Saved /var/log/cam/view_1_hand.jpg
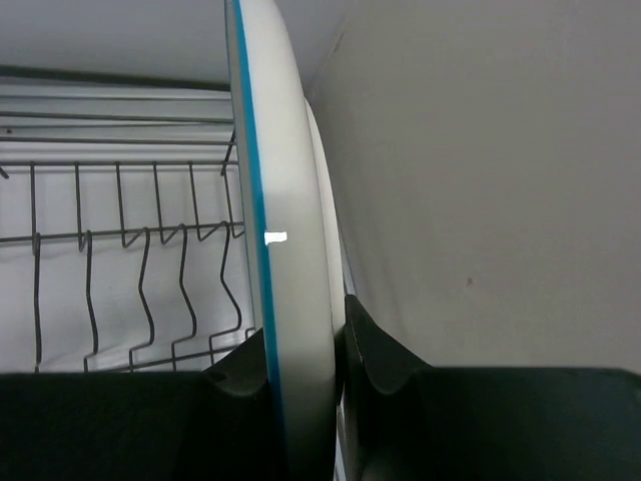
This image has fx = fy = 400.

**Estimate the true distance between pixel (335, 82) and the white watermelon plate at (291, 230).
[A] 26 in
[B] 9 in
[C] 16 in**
C

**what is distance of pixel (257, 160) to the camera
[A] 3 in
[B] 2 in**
A

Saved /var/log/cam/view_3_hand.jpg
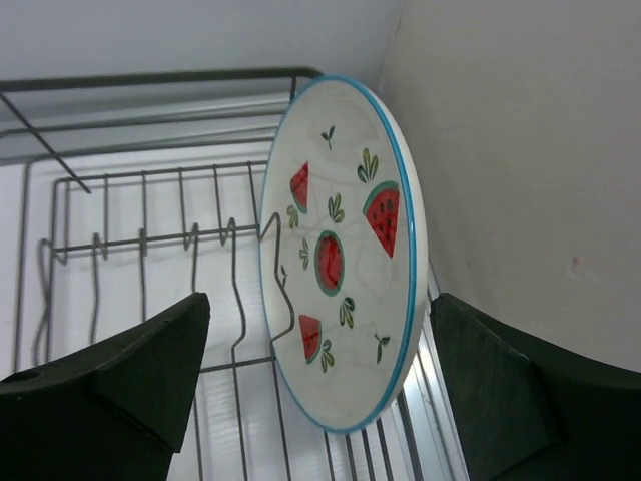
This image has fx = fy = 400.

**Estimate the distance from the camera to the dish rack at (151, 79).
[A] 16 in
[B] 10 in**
B

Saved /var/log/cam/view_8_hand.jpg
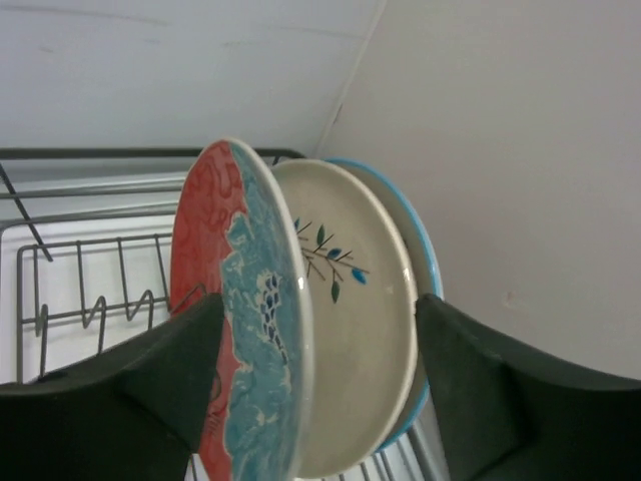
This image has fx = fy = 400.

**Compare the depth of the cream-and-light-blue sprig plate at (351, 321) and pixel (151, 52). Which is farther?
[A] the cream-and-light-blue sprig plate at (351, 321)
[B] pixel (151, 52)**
B

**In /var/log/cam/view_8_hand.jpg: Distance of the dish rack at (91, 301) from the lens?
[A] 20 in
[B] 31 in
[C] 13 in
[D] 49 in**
C

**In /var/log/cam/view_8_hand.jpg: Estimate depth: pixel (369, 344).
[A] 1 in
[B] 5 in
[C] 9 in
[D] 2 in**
C

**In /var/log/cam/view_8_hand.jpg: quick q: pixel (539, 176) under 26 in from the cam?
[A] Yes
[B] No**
A

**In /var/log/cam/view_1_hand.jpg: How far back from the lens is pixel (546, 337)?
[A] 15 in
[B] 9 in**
B

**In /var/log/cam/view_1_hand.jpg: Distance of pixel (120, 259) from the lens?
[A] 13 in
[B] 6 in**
A

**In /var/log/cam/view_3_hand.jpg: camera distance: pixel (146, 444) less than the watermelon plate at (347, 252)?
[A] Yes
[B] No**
A

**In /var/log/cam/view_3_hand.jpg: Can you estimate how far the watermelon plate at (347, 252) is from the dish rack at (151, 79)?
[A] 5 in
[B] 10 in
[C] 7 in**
C

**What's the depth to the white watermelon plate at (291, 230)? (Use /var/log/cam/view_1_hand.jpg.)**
3 in.

